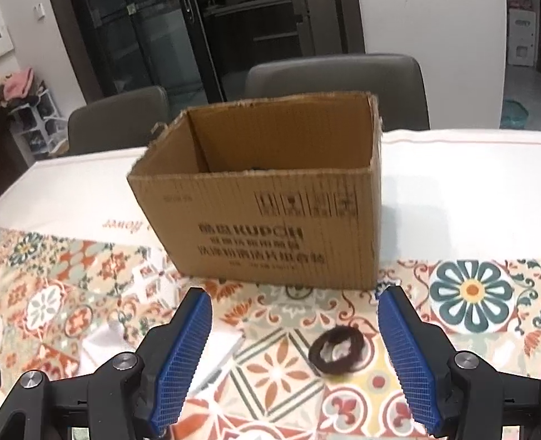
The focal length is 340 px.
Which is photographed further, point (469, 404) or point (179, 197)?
point (179, 197)

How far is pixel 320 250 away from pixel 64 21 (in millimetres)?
1983

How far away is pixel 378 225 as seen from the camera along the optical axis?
0.928ft

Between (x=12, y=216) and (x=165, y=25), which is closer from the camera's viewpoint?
(x=12, y=216)

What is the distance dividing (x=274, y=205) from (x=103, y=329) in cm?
23.1

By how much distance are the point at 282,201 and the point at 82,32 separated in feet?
6.410

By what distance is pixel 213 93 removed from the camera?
5.308 feet

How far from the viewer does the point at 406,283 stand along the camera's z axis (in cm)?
32.7

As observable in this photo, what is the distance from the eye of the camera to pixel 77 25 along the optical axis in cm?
148.0

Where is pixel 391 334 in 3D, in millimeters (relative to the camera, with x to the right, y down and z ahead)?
(39, 37, 102)

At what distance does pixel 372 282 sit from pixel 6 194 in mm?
1013

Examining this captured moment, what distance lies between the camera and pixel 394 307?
0.102 m

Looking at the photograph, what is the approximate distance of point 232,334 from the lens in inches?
12.79

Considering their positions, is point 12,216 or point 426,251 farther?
point 12,216

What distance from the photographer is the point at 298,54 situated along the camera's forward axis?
3086mm

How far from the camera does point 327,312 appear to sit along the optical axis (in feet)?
1.073

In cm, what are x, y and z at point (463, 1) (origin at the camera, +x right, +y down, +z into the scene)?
(70.7, -80.6, 93.1)

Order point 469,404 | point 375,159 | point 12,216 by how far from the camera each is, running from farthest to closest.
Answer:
point 12,216 → point 375,159 → point 469,404

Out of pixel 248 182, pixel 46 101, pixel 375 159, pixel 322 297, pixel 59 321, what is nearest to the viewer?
pixel 375 159

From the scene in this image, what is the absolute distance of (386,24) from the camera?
1102mm

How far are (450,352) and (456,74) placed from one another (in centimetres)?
140.9

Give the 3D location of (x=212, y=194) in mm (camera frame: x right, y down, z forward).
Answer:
(-49, -21, 289)

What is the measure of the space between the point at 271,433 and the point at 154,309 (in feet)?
0.663
